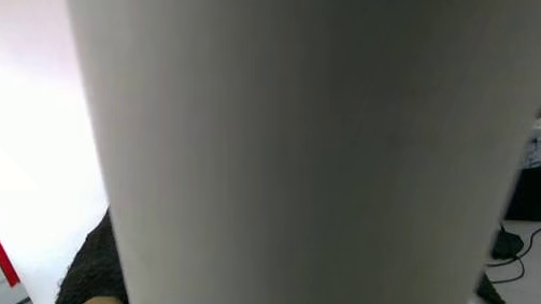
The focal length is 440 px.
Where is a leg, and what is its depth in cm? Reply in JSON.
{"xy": [300, 140], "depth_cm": 4.9}
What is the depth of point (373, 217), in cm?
5.1
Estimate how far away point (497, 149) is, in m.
0.051
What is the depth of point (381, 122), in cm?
4.7
